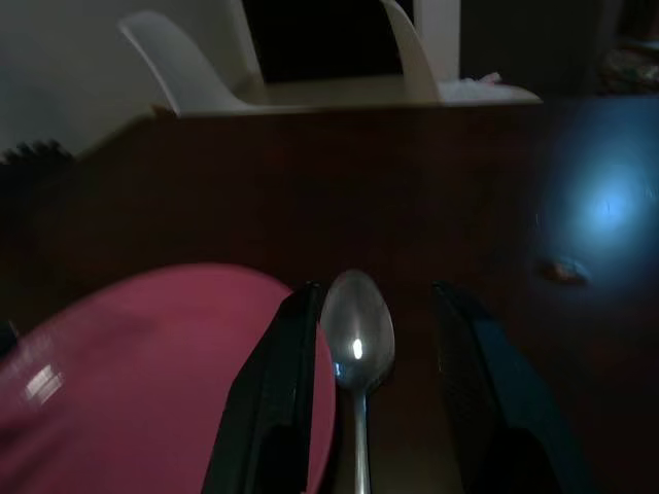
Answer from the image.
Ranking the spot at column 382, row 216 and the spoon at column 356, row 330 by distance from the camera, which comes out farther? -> the spot at column 382, row 216
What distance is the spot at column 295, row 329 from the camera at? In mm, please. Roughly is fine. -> 84 mm
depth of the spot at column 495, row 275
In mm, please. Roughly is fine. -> 260 mm
